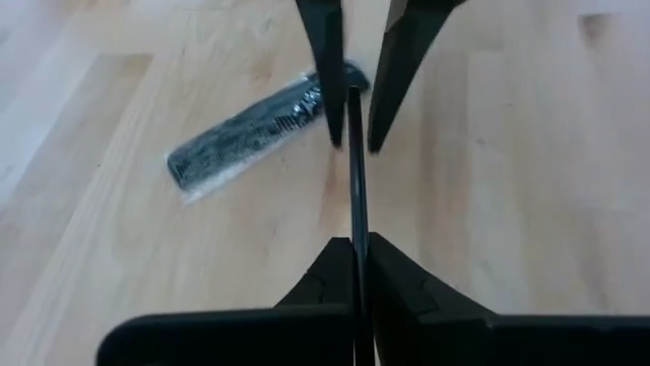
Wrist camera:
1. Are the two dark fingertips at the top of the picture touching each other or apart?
Slightly apart
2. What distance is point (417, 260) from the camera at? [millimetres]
146 mm
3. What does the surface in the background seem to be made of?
It seems to be made of light-coloured wood.
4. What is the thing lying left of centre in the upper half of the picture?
A dark, elongated item in clear plastic wrap
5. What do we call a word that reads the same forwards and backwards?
It is called a palindrome.
